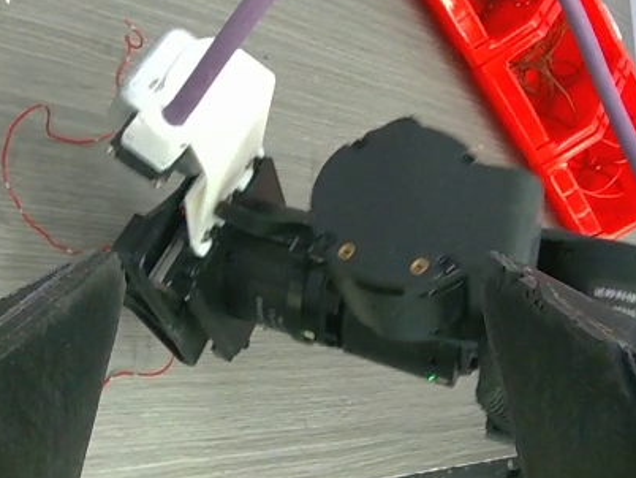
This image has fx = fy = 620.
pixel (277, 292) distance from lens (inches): 10.2
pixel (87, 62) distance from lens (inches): 14.4
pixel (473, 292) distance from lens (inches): 7.3
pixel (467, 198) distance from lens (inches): 7.1
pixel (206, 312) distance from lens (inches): 10.5
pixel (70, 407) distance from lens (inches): 4.7
